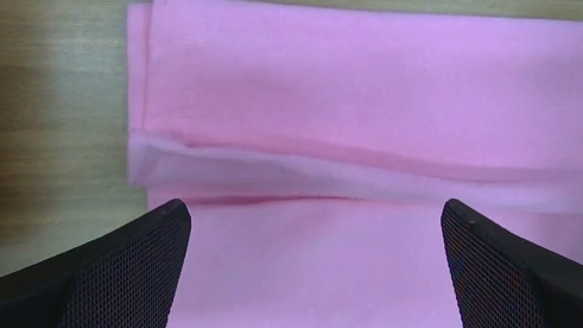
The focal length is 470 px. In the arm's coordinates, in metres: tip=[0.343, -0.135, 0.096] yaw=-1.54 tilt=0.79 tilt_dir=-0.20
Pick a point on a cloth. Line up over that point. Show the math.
Cloth: pixel (424, 88)
Spot straight below the gripper: (282, 174)
Gap right in the image ~ 0.071 m
Gap up in the image ~ 0.041 m
Image right, in the arm's axes = (cos(yaw), sin(yaw)) = (cos(-1.54), sin(-1.54)) = (0.031, -1.000)
Image up, in the arm's axes = (-sin(yaw), cos(yaw)) = (1.000, 0.031)
Move = gap right * image right + gap up * image up = 0.071 * (0.031, -1.000) + 0.041 * (1.000, 0.031) = (0.043, -0.070) m
Goal = tip + move = (0.343, -0.135) + (0.043, -0.070) = (0.386, -0.205) m
Distance to move = sqrt(0.043**2 + (-0.070)**2) = 0.082 m
Lined up before moving (within 0.02 m)? 0.082 >= 0.02, so no
